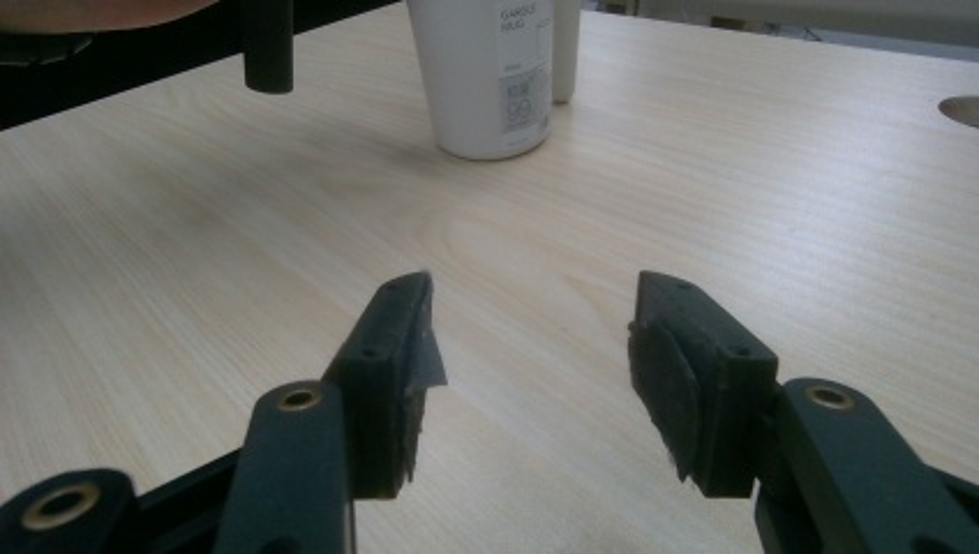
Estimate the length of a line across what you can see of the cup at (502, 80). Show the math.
Real size ≈ 6.8 cm
Endpoints: (423, 80), (552, 80)
Size in the image = 552 - 423 = 129 px
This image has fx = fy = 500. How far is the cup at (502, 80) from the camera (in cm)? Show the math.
Distance from the camera = focal length × real size / size in the image = 500 × 6.8 / 129 = 26.4 cm
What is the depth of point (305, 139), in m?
0.327
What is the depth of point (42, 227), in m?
0.276
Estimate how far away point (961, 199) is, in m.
0.220
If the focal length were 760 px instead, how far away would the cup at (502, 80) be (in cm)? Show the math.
Distance from the camera = focal length × real size / size in the image = 760 × 6.8 / 129 = 40.1 cm
